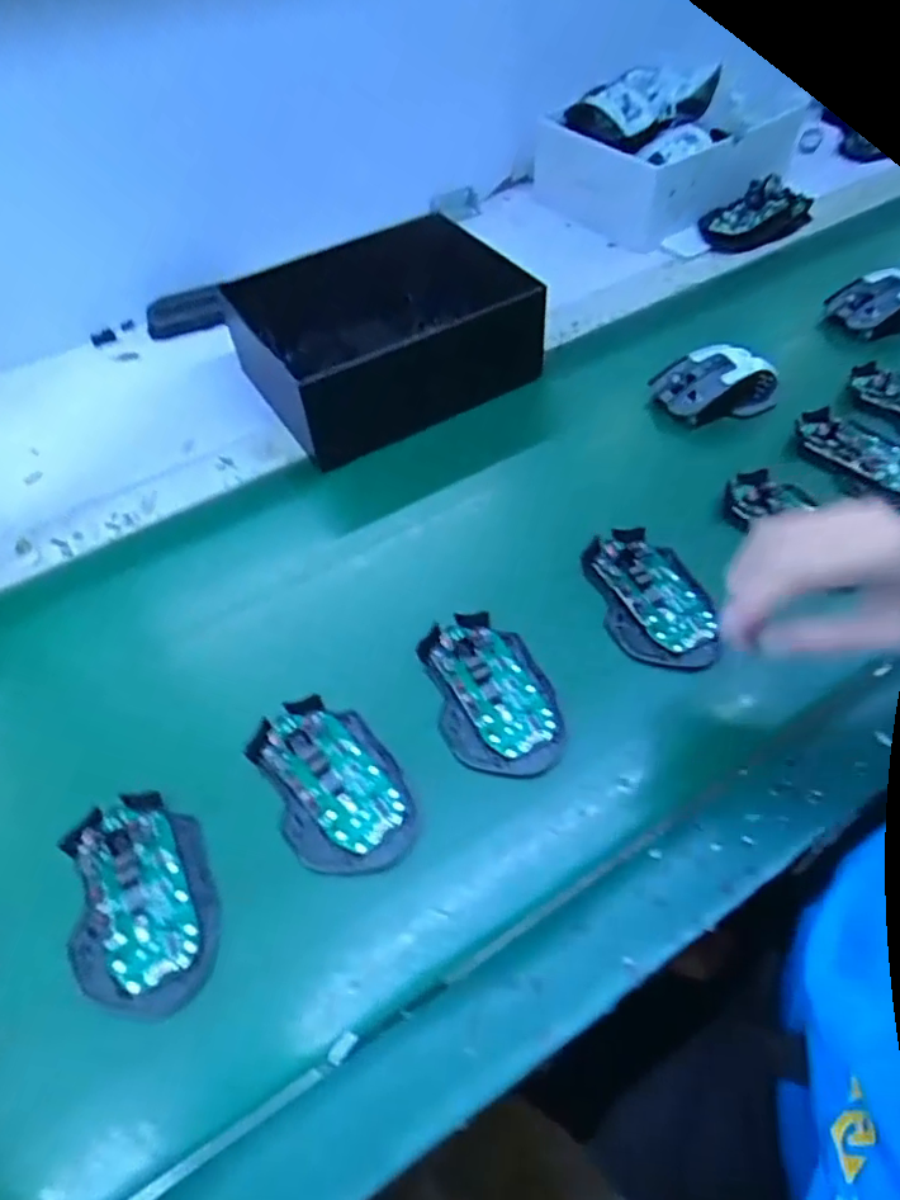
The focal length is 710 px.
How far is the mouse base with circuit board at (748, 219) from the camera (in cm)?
77.0
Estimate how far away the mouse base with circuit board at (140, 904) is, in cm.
38.9
